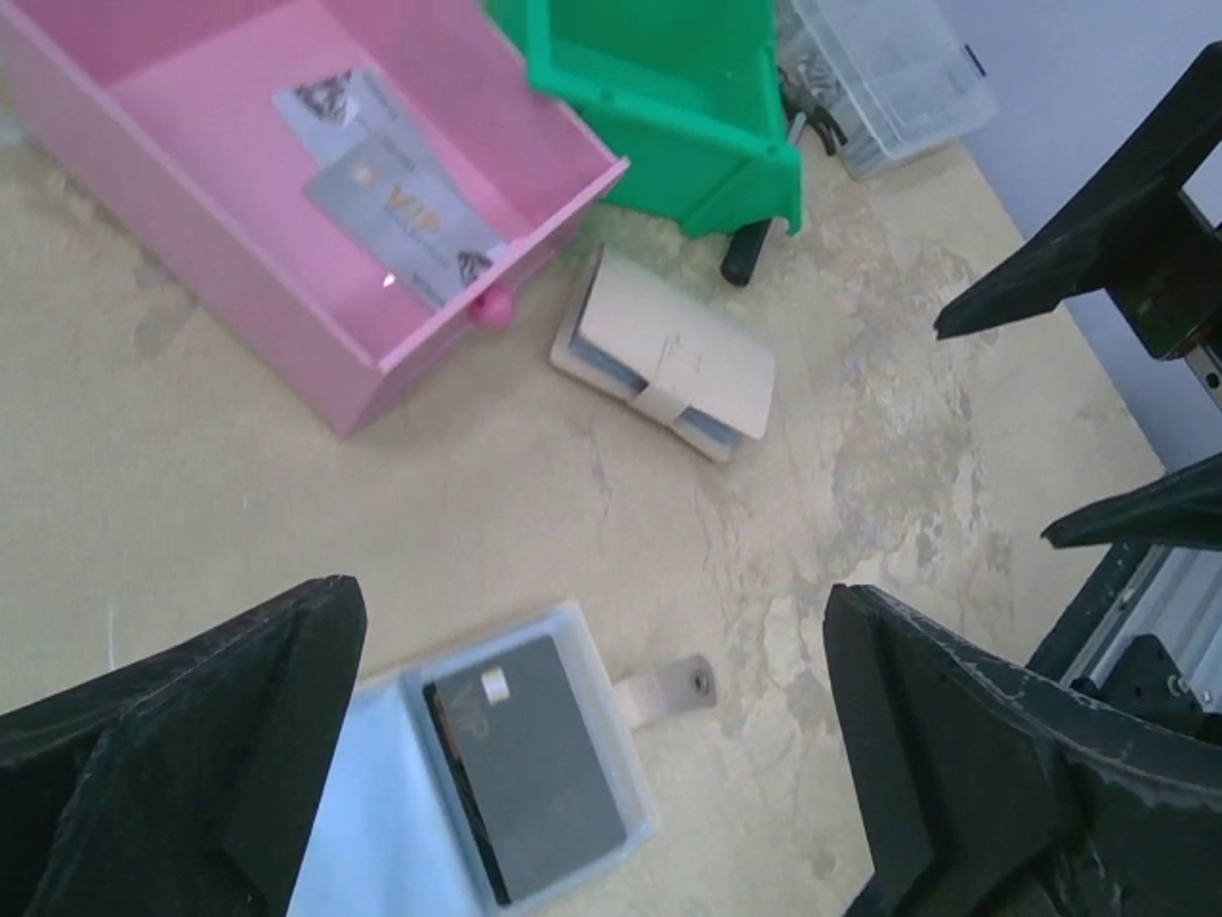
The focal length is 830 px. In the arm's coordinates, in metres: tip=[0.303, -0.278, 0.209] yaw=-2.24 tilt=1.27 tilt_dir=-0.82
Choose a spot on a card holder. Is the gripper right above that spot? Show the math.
Card holder: pixel (484, 784)
Where the gripper would land: (384, 700)
Gap right in the image ≈ 0.039 m
Gap up in the image ≈ -0.028 m
Image right, in the arm's axes = (cos(yaw), sin(yaw)) = (cos(-2.24), sin(-2.24)) = (-0.620, -0.784)
Image up, in the arm's axes = (-sin(yaw), cos(yaw)) = (0.784, -0.620)
Move = gap right × image right + gap up × image up = 0.039 × (-0.620, -0.784) + (-0.028) × (0.784, -0.620) = (-0.046, -0.013) m
Goal = tip + move = (0.303, -0.278) + (-0.046, -0.013) = (0.257, -0.291) m
Distance to move = √((-0.046)² + (-0.013)²) = 0.048 m
Lined up (within 0.02 m)? 0.048 ≥ 0.02, so no
